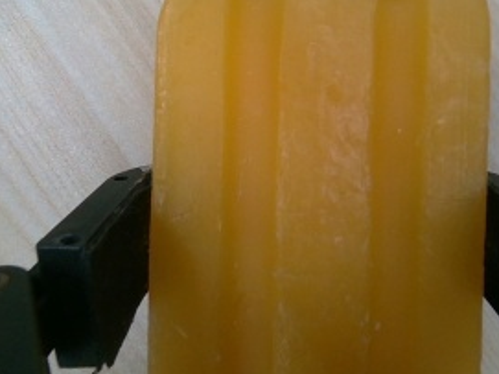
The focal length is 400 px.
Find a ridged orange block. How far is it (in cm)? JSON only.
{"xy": [312, 168], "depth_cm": 7.4}
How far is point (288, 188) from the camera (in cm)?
7.4
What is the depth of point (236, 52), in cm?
7.5
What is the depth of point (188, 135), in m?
0.074
